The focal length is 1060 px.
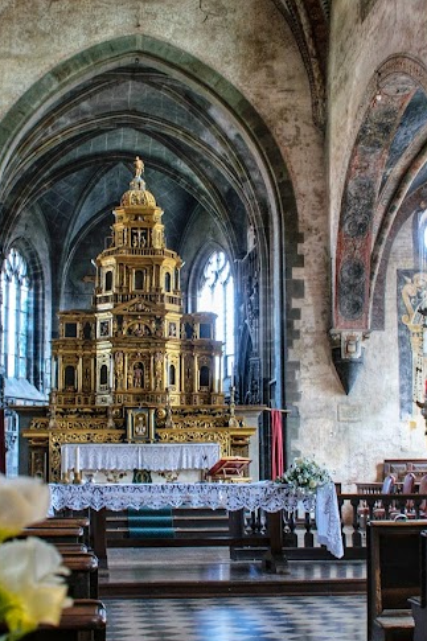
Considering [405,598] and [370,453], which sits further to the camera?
[370,453]

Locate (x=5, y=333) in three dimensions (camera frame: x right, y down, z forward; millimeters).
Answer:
(-5830, 373, 29496)

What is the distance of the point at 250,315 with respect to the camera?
77.5ft

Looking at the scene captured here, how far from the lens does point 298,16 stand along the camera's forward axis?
1942 cm

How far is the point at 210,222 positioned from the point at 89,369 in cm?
866

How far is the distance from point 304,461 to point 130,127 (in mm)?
14420

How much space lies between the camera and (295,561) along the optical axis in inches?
504

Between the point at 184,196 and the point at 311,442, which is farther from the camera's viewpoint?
the point at 184,196

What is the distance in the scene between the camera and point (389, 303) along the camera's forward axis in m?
22.3

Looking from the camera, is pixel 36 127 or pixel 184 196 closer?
pixel 36 127

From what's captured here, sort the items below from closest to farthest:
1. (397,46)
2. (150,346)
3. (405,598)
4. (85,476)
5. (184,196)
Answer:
(405,598), (397,46), (85,476), (150,346), (184,196)

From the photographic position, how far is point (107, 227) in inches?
1278

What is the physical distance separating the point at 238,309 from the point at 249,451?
227 inches

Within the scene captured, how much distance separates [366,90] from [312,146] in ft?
11.5

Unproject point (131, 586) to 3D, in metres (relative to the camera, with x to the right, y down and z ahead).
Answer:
(-0.81, 2.64, 10.45)

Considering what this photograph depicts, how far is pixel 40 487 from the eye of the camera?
99 centimetres

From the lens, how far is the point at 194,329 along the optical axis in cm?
2475

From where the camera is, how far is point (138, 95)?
23439 mm

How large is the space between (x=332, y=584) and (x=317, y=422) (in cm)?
875

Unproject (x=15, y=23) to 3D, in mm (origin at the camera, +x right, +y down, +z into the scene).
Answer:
(-3638, -5456, 19295)

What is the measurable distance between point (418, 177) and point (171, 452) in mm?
8146

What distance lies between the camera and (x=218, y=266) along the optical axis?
3143 centimetres

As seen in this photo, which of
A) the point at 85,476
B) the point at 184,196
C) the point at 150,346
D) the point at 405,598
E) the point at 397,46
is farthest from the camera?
the point at 184,196
